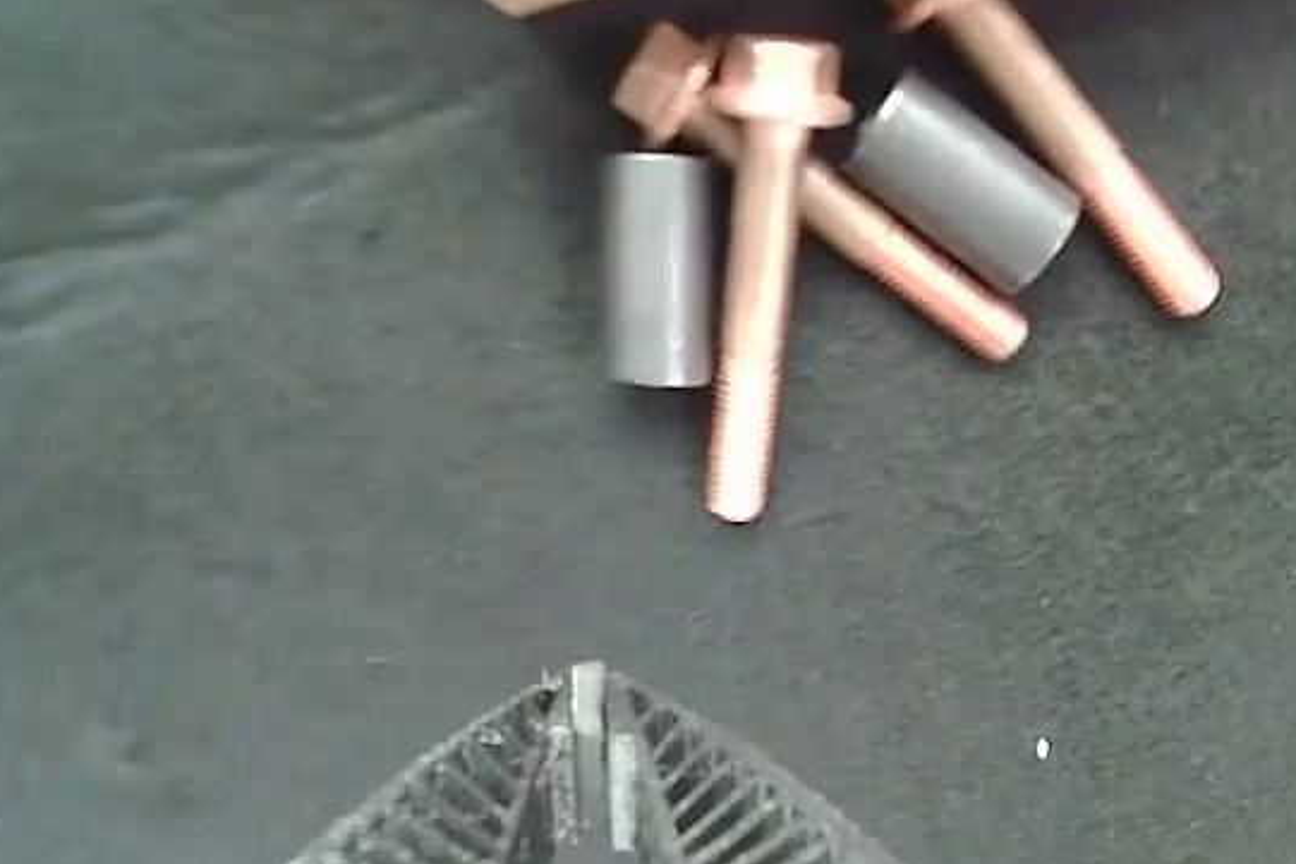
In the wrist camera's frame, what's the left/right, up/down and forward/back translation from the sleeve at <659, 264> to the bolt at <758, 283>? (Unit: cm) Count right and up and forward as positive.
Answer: [1.5, -0.2, 0.2]
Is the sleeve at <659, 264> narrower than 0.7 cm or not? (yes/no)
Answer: No.
